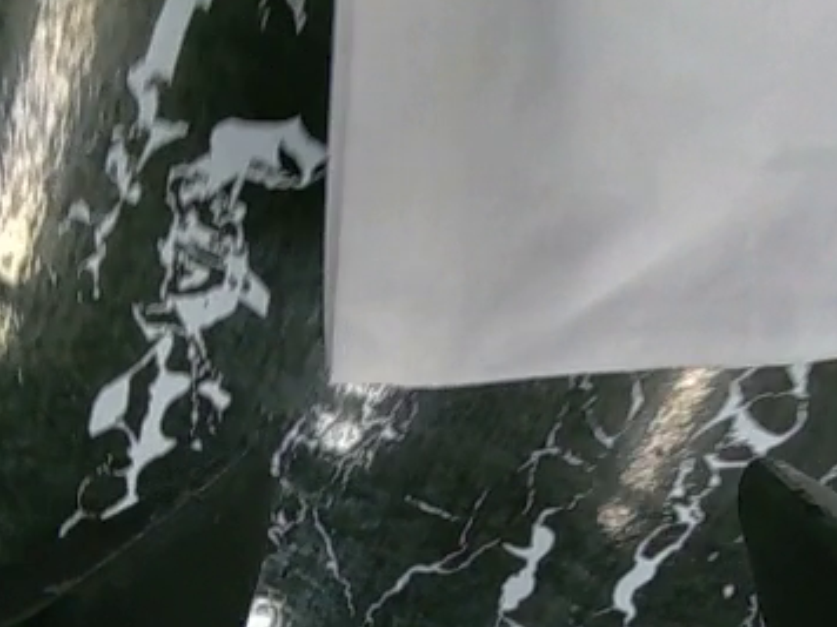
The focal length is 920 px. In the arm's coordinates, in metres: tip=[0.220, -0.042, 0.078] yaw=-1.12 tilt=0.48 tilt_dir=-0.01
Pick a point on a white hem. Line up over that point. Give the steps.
White hem: pixel (678, 358)
Where the gripper would land: (439, 316)
Offset right in the image ~ 0.060 m
Offset up in the image ~ -0.016 m
Image right, in the arm's axes = (cos(yaw), sin(yaw)) = (cos(-1.12), sin(-1.12)) = (0.436, -0.900)
Image up, in the arm's axes = (-sin(yaw), cos(yaw)) = (0.900, 0.436)
Move = offset right * image right + offset up * image up = 0.060 * (0.436, -0.900) + (-0.016) * (0.900, 0.436) = (0.012, -0.061) m
Goal = tip + move = (0.220, -0.042) + (0.012, -0.061) = (0.232, -0.103) m
Length of the move = sqrt(0.012**2 + (-0.061)**2) = 0.062 m
Lined up before the move (within 0.02 m)? 0.062 >= 0.02, so no
